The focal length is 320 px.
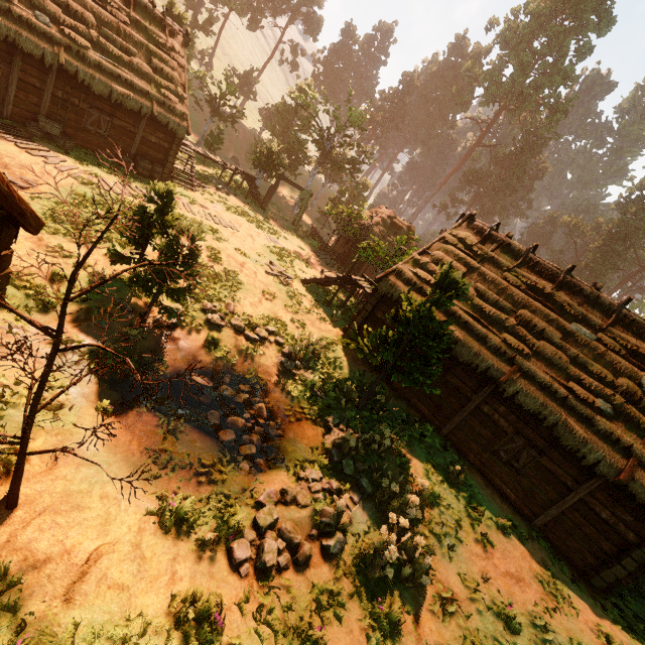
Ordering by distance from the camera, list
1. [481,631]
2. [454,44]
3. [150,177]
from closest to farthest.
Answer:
[481,631], [150,177], [454,44]

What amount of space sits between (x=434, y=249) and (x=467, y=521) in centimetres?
1083

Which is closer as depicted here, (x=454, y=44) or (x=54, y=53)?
(x=54, y=53)

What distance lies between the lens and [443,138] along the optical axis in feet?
221

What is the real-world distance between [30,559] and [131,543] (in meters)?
1.32

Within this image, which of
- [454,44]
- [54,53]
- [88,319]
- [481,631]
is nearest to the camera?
[481,631]

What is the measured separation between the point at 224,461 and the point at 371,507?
175 inches

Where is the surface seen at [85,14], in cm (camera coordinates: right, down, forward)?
(-1099, -1426, 1494)

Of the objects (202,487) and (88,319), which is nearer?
(202,487)

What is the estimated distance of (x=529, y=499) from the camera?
1128 centimetres

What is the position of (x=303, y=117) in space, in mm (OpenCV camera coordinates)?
(-2569, -28259, 44438)

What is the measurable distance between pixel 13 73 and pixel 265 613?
70.4 ft

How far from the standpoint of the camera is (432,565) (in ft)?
27.7

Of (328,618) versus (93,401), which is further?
(93,401)

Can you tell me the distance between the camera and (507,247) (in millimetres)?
14875

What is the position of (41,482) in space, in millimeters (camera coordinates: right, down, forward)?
(-4940, 2811, 5676)

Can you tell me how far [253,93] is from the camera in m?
50.5

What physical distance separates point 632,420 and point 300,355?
11.3 meters

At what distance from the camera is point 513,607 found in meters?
7.94

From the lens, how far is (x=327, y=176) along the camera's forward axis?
166ft

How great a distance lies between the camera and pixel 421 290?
13555mm

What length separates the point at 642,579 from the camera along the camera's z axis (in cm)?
1048

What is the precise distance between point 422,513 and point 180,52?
26.2m
